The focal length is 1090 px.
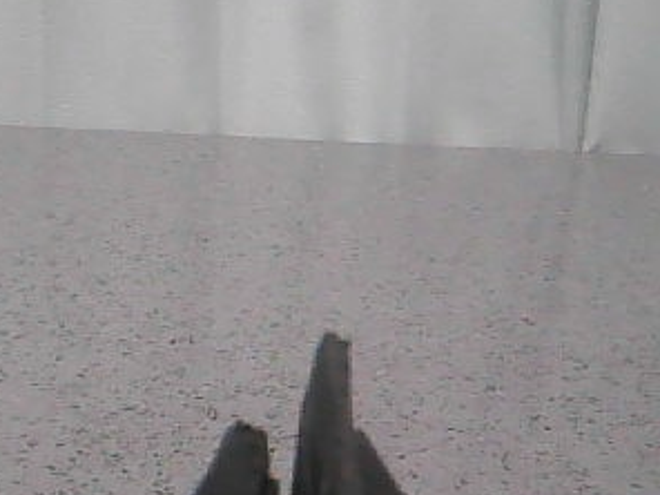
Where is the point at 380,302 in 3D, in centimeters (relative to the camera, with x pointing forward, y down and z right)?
(47.7, 2.4, 2.2)

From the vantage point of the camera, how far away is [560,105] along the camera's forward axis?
787 millimetres

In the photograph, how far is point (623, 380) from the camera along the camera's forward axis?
0.413m

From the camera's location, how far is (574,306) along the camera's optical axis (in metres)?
0.485

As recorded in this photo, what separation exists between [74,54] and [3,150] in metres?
0.096

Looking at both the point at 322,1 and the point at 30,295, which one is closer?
the point at 30,295

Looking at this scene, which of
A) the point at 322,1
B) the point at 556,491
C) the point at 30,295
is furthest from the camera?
the point at 322,1

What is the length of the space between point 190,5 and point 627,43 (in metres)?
0.305

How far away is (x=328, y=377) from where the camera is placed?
0.418 ft

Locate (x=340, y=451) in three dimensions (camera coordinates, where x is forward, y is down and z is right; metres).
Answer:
(0.109, 0.020, 0.001)

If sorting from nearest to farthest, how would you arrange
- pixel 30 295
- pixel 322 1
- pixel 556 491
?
pixel 556 491, pixel 30 295, pixel 322 1

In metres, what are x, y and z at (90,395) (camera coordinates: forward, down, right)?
(0.375, 0.051, -0.083)

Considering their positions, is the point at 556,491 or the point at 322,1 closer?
the point at 556,491

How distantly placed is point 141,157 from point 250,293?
0.819ft

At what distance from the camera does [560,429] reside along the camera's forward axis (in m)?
0.372

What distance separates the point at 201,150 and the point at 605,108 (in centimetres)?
28.9

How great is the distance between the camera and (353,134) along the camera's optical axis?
0.787m

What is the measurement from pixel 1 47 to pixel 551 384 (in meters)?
0.498

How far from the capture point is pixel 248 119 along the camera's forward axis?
77.9 cm

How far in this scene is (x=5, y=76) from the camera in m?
0.757

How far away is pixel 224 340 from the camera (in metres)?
0.427
